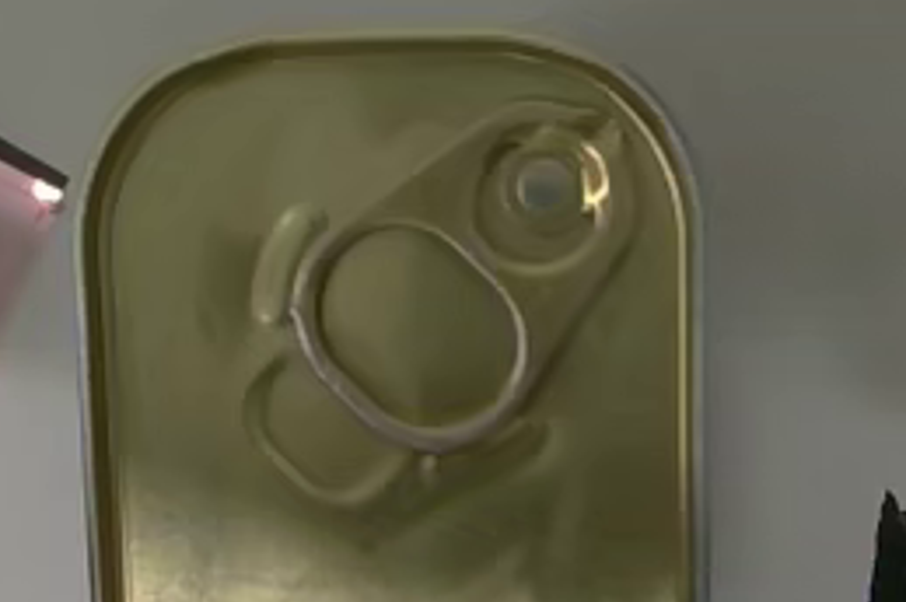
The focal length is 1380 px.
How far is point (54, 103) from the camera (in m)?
0.170
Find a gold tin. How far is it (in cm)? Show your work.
Pixel: (393, 281)
Edge pixels: (96, 580), (698, 572)
Apparent size = sqrt((698 - 96)^2 + (580 - 572)^2) = 602 px
Physical size ≈ 5.6 cm
Distance = focal length * physical size / apparent size = 1380 * 5.6 / 602 = 12.8 cm
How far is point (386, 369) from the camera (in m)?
0.125
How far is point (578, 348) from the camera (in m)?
0.124
